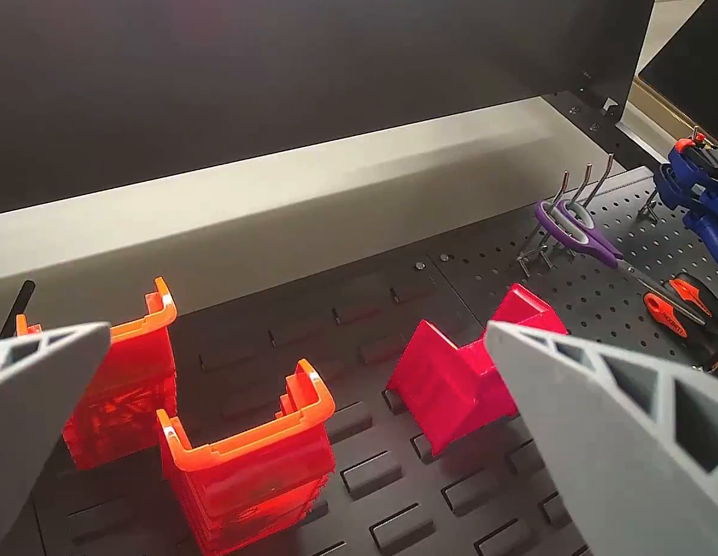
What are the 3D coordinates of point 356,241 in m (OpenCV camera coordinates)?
(0.001, -0.047, 0.832)

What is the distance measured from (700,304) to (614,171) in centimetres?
36.3

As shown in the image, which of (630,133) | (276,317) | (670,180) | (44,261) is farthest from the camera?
(630,133)

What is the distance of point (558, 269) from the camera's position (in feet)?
2.387

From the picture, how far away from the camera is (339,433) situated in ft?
1.778

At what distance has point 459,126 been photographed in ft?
3.464

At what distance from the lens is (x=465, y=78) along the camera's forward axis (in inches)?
30.96

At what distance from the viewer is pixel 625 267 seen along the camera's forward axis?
635mm

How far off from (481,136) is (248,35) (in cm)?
60.0

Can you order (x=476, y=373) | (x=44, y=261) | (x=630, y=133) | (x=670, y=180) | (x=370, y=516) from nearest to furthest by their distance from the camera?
(x=476, y=373), (x=370, y=516), (x=44, y=261), (x=670, y=180), (x=630, y=133)

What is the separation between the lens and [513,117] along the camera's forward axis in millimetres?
1111

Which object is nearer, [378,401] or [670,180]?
[378,401]

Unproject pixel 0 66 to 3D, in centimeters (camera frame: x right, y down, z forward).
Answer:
(-30.7, -17.5, 44.3)

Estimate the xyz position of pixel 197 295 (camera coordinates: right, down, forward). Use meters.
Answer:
(-0.197, 0.027, 0.722)

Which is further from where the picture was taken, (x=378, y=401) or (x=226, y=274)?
(x=226, y=274)

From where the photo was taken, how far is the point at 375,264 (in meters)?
0.670

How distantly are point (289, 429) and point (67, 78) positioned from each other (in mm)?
372

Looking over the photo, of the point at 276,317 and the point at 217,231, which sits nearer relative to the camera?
the point at 276,317

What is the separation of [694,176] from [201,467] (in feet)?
2.234

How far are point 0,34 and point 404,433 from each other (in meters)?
0.498

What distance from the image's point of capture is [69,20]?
445mm

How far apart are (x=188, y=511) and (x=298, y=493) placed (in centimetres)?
10.2

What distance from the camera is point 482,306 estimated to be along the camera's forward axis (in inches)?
26.35
